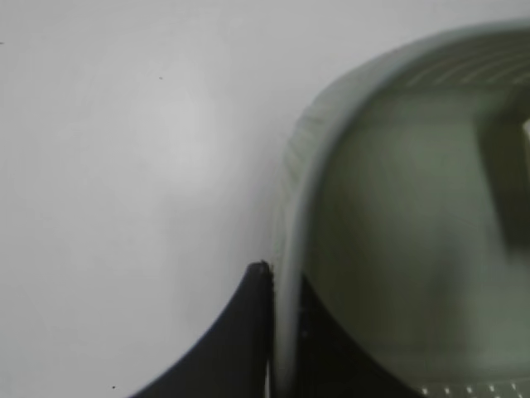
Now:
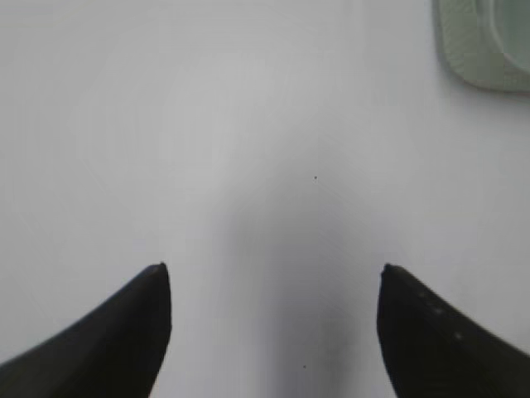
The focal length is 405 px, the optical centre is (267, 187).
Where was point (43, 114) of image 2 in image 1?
out of view
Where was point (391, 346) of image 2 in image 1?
on the gripper
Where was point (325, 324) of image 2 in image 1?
out of view
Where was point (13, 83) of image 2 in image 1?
out of view
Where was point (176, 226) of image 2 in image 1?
out of view
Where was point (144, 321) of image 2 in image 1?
on the gripper
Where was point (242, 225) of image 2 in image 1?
out of view
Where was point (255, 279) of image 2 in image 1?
out of view
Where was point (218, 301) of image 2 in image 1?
out of view
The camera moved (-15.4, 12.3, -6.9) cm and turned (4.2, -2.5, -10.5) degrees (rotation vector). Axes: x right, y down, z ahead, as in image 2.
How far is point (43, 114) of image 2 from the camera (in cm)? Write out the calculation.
Match in image 1: out of view, so can't triangulate
Depth by eye: about 30.6 cm
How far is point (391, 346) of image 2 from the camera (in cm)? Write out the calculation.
Match in image 1: it moves with the camera, so can't triangulate
Depth by eye: about 10.8 cm
